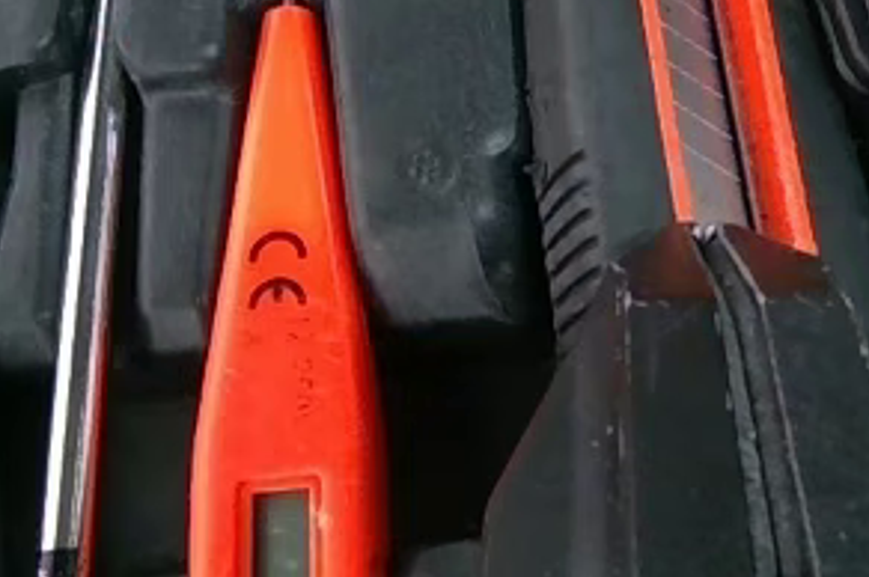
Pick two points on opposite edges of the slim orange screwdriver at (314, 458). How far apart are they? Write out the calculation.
True span ≈ 1.7 cm
Edge pixels: (192, 457), (385, 460)
Apparent span = √((385 - 192)² + (460 - 457)²) = 193 px
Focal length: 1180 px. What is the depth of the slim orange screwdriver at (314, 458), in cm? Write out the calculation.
Depth = focal length · true span / apparent span = 1180 · 1.7 / 193 = 10.4 cm
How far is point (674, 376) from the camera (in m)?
0.073
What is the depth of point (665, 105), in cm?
11.0
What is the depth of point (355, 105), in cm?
11.6
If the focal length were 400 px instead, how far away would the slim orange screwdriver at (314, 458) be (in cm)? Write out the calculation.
Depth = focal length · true span / apparent span = 400 · 1.7 / 193 = 3.5 cm
